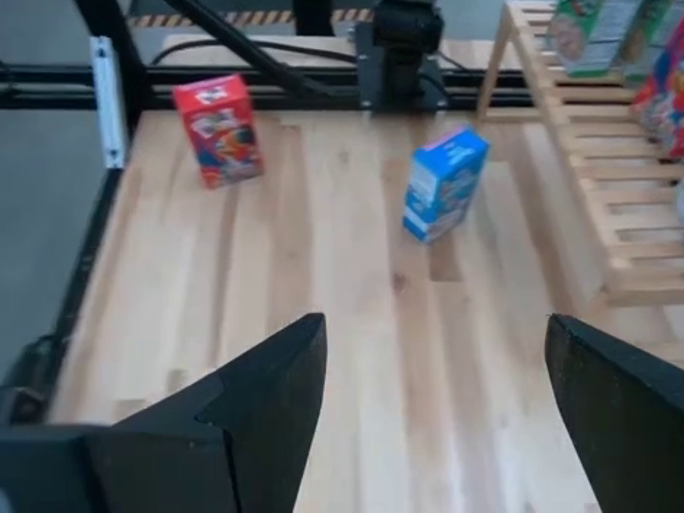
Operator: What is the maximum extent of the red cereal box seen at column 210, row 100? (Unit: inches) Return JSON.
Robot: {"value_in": 4.9}
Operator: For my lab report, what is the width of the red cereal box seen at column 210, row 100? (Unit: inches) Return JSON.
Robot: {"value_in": 2.7}
